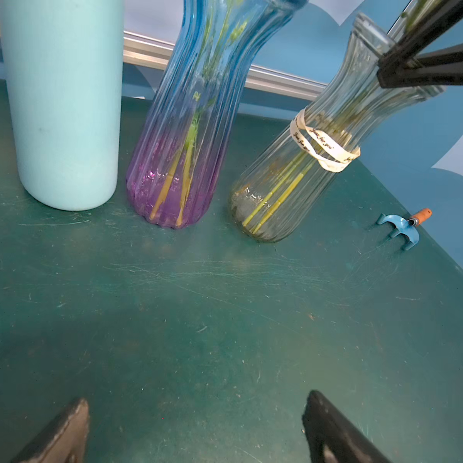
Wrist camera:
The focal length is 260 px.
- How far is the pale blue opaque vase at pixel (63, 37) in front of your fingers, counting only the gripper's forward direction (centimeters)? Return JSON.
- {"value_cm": 13.7}
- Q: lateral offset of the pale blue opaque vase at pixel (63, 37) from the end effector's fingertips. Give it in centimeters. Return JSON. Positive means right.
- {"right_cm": -8.3}
